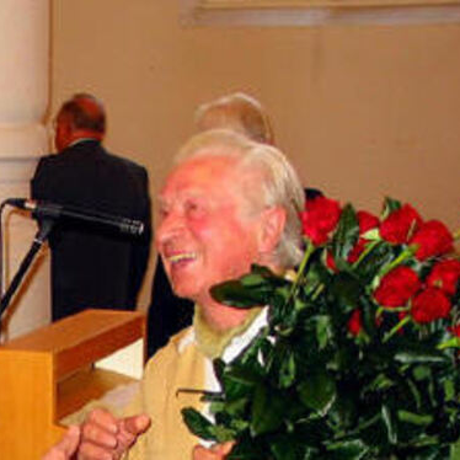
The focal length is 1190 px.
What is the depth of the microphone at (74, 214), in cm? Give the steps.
Edge pixels: (3, 203), (145, 229)
Physical size parallel to the image plane ≈ 32.9 cm
Apparent size = sqrt((145 - 3)^2 + (229 - 203)^2) = 144 px
Distance = focal length * physical size / apparent size = 1190 * 32.9 / 144 = 271.9 cm
